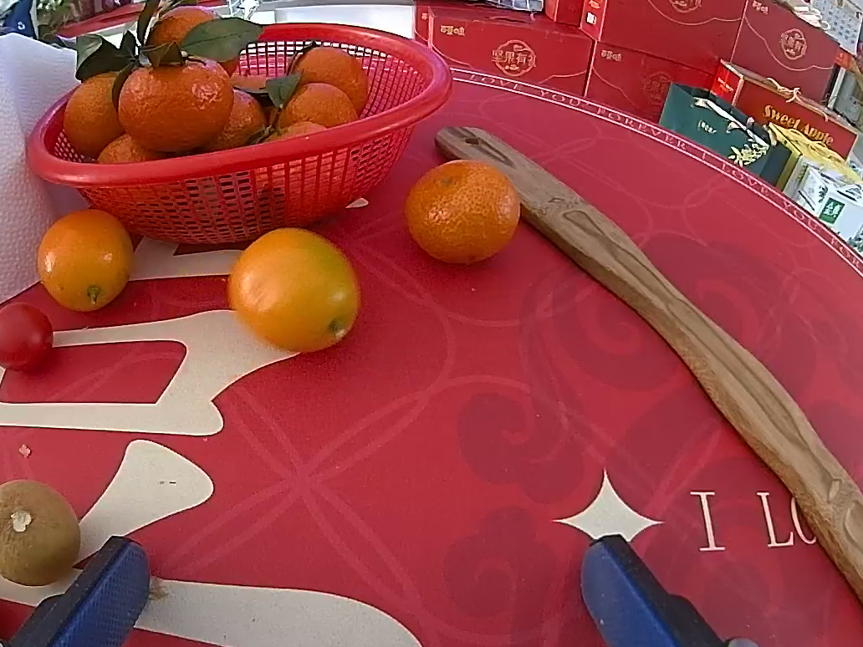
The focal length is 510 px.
To drag a selection box from the center of the orange located at (290, 287) to the center of the wooden paddle in top-origin pixel coordinates, would the y displacement be positive or negative? positive
If someone pokes the left side of the tan round fruit located at (25, 522) from the camera's perspective, does it slide farther or closer with respect to the wooden paddle? closer
Hit the wooden paddle sideways toward the farthest side edge of the frame. Which way is that, right or left? left
